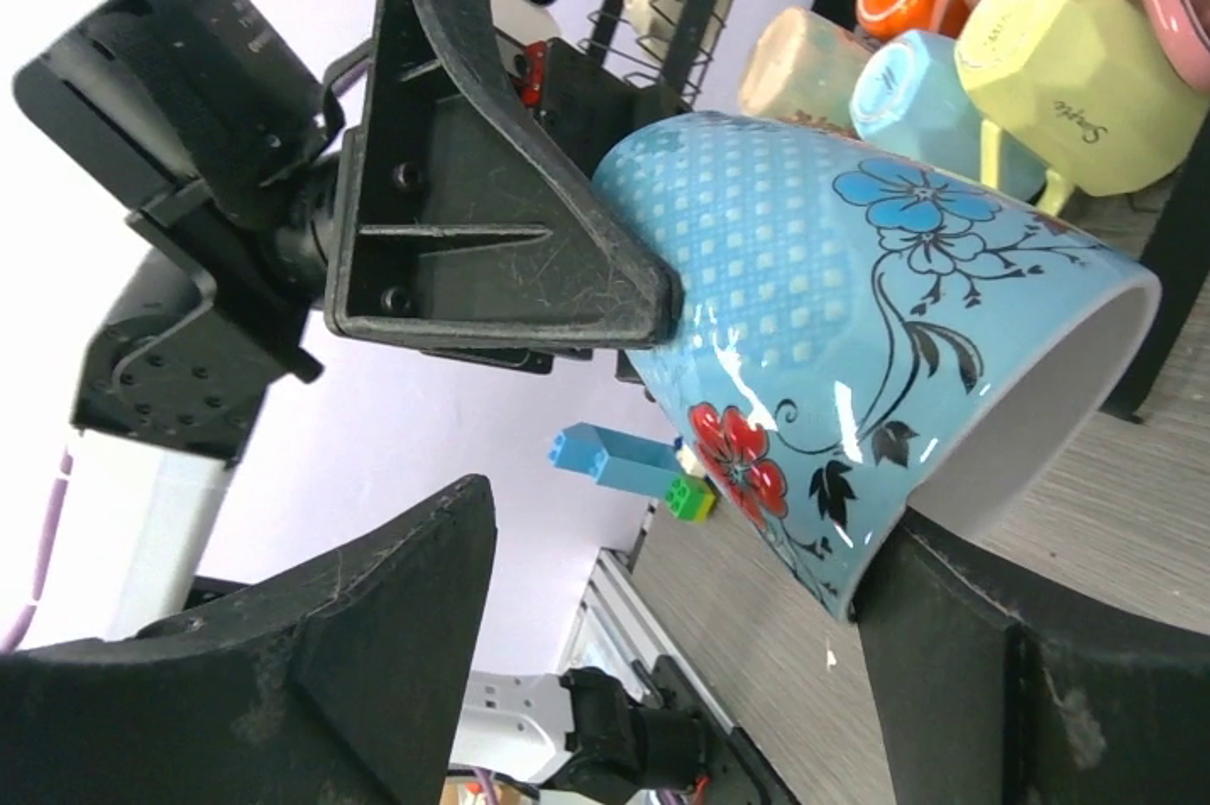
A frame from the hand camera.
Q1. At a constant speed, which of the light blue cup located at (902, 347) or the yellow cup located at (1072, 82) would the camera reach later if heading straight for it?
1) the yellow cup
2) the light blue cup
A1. 1

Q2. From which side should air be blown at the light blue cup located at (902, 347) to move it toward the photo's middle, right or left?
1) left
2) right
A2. 2

